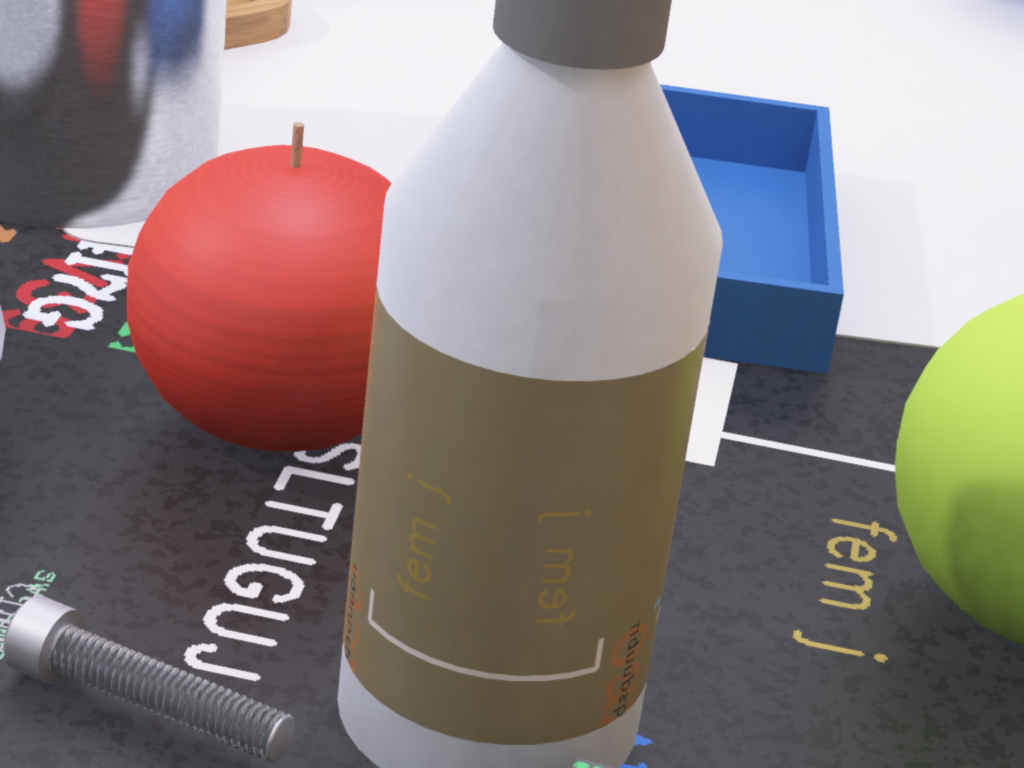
### Kindly provide the distance between the bolt at <139, 679> and the bottle at <528, 404>. Give it in mm. Format: JSON
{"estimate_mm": 104}

### Find the distance between the bolt at <139, 679> and the camera. Give it in mm. Format: JSON
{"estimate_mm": 468}

### Depth to the bottle at <528, 404>, please. Give it in mm. Format: JSON
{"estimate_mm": 419}

